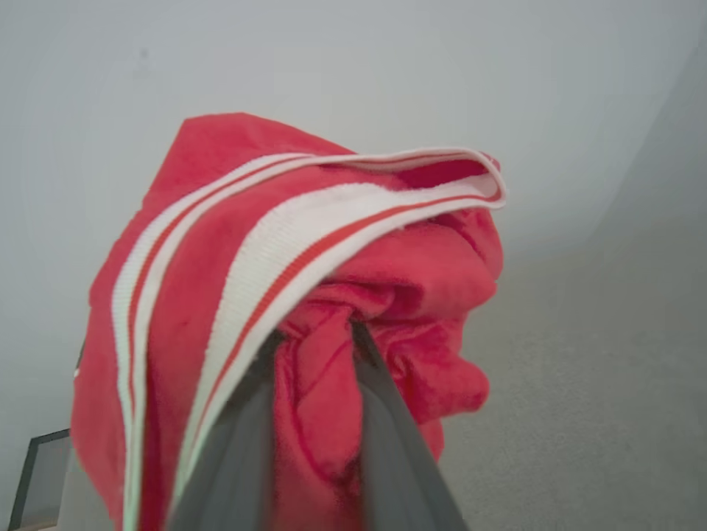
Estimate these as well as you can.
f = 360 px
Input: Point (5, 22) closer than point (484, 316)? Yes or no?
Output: Yes
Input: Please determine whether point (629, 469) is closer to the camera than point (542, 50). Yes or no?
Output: Yes
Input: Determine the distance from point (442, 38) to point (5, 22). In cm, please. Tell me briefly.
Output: approx 43.9cm
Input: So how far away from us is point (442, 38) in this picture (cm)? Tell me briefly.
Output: Maybe 40.8cm.
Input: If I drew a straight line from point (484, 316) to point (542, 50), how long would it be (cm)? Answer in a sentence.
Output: My estimate is 34.6cm.
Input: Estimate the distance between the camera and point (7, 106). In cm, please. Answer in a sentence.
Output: Its depth is about 32.0cm.
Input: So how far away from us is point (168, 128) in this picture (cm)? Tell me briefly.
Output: Roughly 38.0cm.
